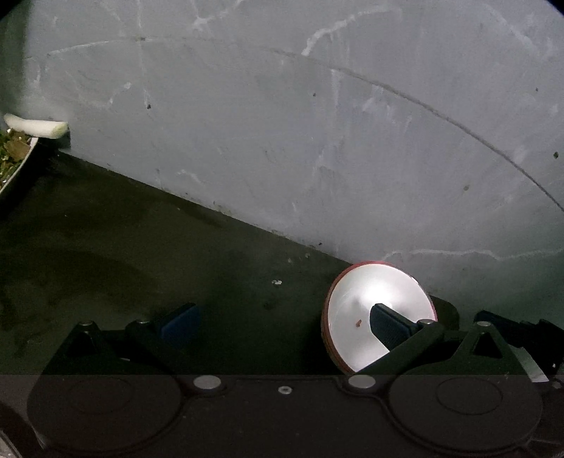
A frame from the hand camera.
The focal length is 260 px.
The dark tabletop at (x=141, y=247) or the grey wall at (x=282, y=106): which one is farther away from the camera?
dark tabletop
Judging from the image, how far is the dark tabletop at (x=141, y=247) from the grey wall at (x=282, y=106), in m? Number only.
0.158
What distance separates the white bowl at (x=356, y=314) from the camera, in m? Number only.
0.186
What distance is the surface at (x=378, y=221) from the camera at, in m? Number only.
0.195
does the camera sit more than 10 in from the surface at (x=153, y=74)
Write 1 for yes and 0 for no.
0
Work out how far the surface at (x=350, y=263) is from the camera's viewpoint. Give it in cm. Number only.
23.2
